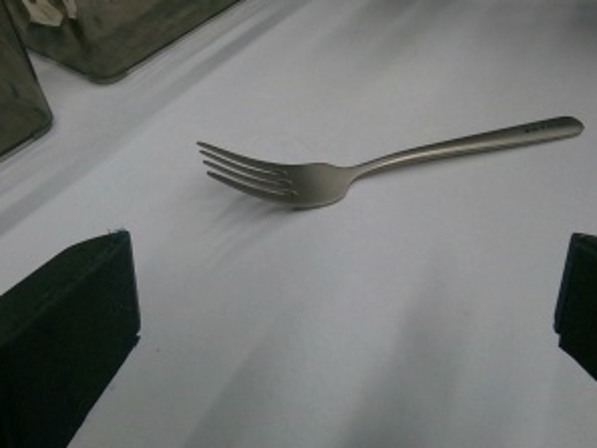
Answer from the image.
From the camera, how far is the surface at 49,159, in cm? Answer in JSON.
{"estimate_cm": 18}
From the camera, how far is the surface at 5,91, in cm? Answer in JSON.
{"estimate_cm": 16}
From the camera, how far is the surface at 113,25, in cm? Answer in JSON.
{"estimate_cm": 20}
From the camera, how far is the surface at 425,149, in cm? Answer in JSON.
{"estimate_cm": 19}
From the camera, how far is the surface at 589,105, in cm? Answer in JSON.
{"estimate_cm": 24}
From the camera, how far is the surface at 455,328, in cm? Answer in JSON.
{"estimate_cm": 15}
